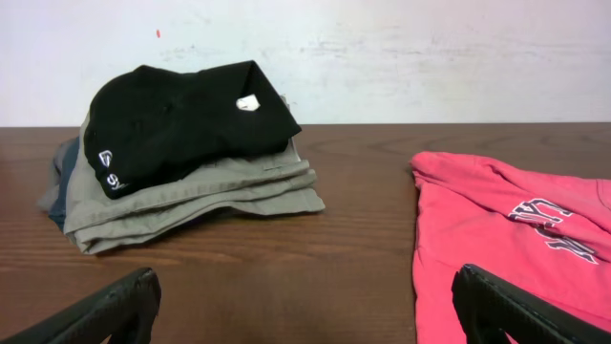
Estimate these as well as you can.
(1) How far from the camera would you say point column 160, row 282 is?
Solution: 291 mm
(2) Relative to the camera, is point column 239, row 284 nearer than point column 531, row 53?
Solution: yes
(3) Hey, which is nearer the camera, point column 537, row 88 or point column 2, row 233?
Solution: point column 2, row 233
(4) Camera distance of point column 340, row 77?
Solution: 572 mm
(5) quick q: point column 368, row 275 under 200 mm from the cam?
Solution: no
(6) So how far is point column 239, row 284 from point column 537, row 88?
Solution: 662 mm
